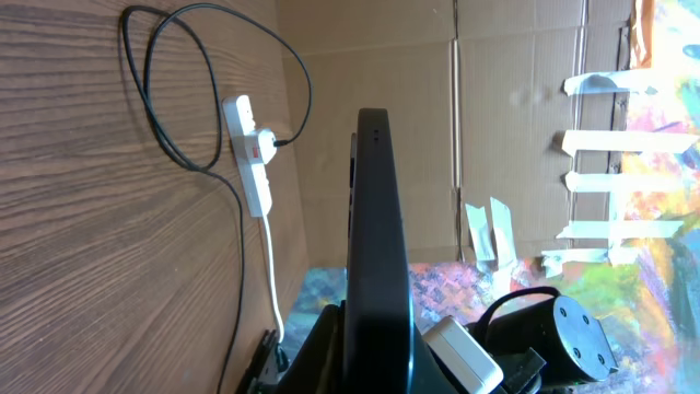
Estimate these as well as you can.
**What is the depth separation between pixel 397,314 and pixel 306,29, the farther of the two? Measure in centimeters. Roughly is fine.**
85 cm.

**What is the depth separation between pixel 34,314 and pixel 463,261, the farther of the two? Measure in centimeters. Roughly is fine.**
81 cm.

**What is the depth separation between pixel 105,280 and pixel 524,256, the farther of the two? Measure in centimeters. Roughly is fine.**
73 cm.

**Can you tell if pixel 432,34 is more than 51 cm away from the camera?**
Yes.

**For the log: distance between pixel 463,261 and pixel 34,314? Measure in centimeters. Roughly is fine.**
97 cm.

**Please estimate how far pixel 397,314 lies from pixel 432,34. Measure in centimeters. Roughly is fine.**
95 cm.

